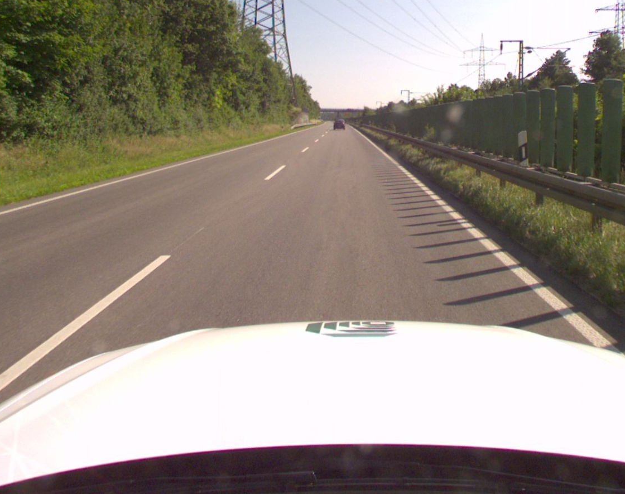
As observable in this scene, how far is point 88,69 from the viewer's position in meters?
20.4

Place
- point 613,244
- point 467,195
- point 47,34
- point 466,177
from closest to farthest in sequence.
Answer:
point 613,244, point 467,195, point 466,177, point 47,34

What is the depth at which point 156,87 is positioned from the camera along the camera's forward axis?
28724 mm

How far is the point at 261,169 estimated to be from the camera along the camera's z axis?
16872 mm

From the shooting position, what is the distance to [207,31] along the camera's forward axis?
33.7 metres

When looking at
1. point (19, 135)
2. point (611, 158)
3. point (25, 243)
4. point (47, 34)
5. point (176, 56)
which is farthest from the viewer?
point (176, 56)

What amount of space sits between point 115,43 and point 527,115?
19024 millimetres

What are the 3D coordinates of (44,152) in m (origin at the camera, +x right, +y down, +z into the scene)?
(-8.35, -2.98, 17.23)

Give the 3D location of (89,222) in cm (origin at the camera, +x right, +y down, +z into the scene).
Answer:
(-339, -41, 863)

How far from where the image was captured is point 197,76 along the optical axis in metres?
35.3

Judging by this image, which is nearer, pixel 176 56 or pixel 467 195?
pixel 467 195

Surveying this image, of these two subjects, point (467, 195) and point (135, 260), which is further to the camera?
point (467, 195)

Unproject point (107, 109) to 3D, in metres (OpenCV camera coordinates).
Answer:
(-8.26, -5.46, 21.65)

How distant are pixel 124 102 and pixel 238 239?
69.7 ft

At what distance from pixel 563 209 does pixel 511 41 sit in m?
32.1

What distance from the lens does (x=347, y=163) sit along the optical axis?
733 inches

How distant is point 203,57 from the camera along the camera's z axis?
120 ft

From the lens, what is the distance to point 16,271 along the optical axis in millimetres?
5989

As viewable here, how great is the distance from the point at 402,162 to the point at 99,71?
490 inches

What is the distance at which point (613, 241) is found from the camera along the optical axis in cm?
599

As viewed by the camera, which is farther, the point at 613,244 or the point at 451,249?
the point at 451,249

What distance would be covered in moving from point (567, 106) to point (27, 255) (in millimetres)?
7160

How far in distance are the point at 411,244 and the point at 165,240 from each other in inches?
123
